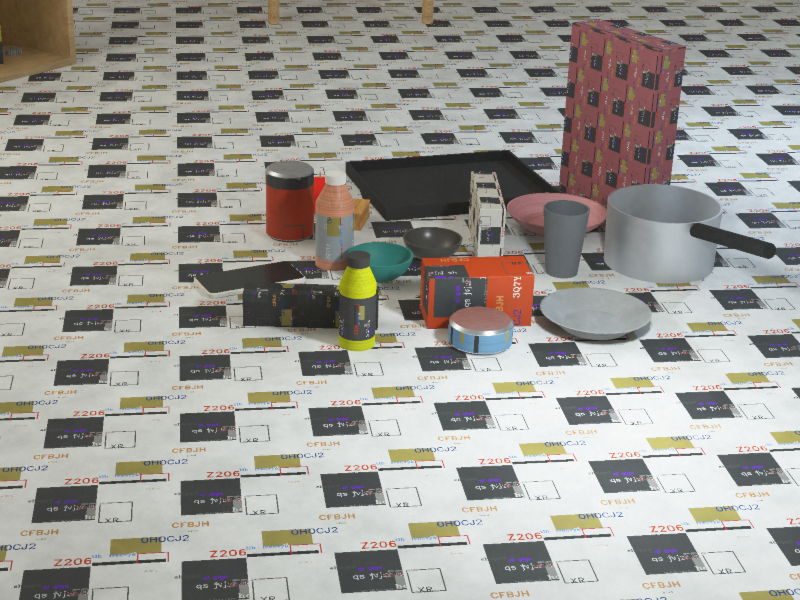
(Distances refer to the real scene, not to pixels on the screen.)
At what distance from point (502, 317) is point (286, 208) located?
0.448 metres

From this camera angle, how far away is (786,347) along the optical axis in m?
1.909

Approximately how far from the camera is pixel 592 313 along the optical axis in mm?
1979

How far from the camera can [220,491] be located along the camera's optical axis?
1538 millimetres

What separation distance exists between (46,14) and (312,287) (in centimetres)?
145.2

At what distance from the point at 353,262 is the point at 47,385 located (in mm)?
408

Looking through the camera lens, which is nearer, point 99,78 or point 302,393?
point 302,393

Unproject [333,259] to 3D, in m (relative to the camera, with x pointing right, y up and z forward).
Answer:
(-0.097, 0.059, 2.091)

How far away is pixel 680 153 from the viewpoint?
8.711ft

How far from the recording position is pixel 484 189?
7.139 feet

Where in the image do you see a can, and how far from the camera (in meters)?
(480, 331), 1.843 meters

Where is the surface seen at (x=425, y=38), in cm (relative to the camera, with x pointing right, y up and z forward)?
(6.1, 62.2, 339.7)

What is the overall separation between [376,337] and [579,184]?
0.613 meters

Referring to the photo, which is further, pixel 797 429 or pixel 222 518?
pixel 797 429

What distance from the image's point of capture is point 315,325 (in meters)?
1.916

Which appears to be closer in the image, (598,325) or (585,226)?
(598,325)

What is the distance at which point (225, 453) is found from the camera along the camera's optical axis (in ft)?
5.285

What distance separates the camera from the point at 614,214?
2104 millimetres
